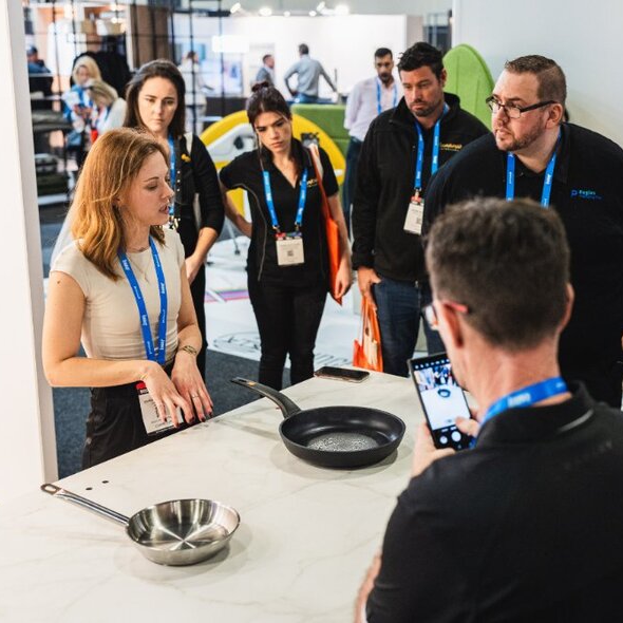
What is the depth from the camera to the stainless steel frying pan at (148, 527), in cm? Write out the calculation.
Edge pixels: (44, 492), (238, 512)
Physical span across the line of sight ≈ 35.4 cm
Apparent span = √((238 − 44)² + (512 − 492)²) = 195 px
Focal length ≈ 890 px
Depth = focal length × physical span ÷ apparent span = 890 × 35.4 ÷ 195 = 161.6 cm
